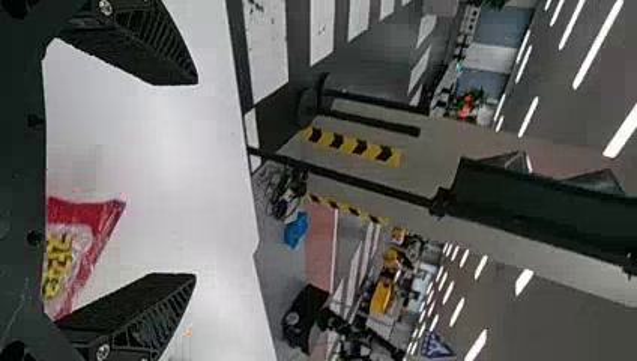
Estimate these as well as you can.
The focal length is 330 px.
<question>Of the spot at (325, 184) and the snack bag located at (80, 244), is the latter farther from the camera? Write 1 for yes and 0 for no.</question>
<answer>0</answer>
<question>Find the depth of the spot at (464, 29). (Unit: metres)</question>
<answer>~12.831 m.</answer>
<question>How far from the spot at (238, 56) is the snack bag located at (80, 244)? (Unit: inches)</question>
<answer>~60.0 in.</answer>
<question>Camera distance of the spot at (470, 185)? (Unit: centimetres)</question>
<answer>~150.2 cm.</answer>
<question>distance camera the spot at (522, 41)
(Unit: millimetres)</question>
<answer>~12340 mm.</answer>
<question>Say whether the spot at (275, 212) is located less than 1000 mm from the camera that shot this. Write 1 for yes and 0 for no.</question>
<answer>0</answer>
